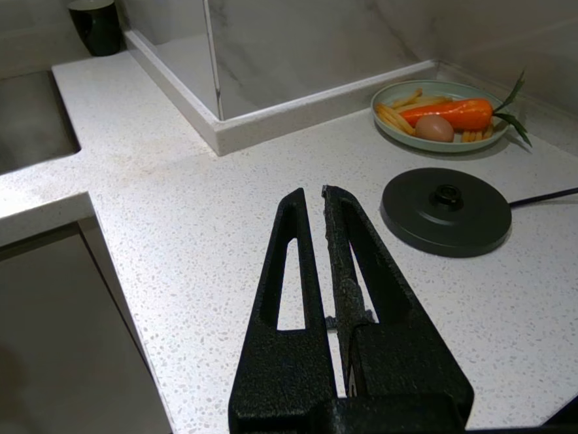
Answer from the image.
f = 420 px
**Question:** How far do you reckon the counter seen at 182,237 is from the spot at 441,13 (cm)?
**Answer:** 52.7

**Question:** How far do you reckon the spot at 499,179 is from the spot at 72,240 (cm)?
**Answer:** 56.3

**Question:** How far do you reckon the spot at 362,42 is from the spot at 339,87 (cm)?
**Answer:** 7.1

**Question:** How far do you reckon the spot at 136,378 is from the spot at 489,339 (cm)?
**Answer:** 67.9

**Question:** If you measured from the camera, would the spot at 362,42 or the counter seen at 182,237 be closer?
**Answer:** counter seen at 182,237

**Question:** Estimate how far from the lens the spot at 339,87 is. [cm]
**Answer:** 63.9

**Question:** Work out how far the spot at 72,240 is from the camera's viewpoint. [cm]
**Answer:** 57.6

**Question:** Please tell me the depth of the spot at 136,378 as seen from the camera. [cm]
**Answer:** 81.1

